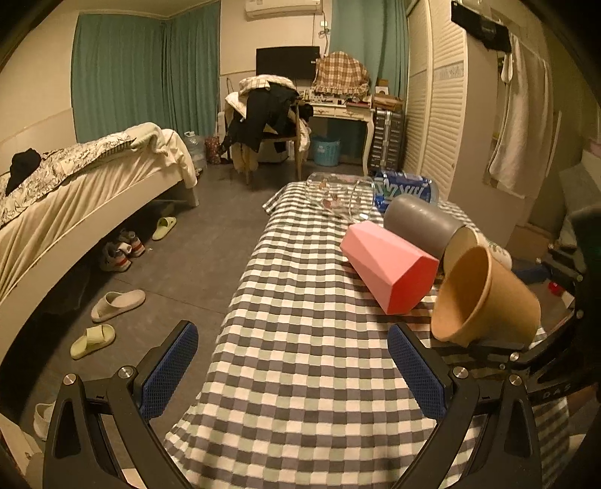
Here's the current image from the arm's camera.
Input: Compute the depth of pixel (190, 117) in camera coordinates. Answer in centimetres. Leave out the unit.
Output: 266.7
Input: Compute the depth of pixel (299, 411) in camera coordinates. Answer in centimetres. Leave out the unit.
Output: 13.7
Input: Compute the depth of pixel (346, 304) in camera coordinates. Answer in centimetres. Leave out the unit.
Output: 21.6
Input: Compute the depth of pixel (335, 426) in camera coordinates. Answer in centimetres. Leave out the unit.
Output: 12.6
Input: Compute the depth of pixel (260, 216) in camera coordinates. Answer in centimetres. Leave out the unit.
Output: 144.0
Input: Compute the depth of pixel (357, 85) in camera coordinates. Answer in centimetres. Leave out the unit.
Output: 186.3
